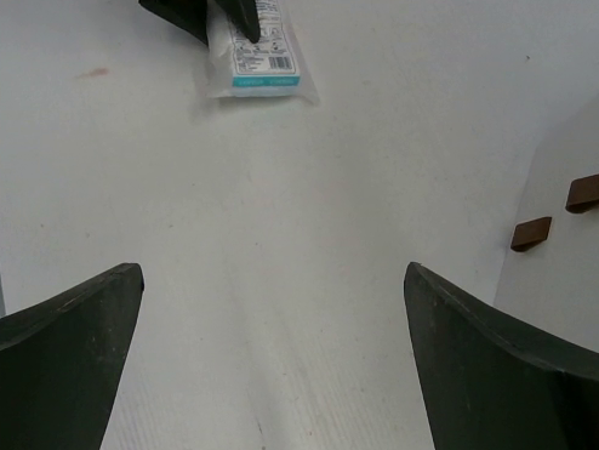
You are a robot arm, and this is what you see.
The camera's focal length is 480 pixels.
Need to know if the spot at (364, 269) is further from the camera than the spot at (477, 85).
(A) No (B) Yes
A
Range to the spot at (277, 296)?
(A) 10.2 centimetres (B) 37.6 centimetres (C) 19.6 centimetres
B
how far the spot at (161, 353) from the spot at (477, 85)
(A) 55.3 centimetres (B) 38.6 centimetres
B
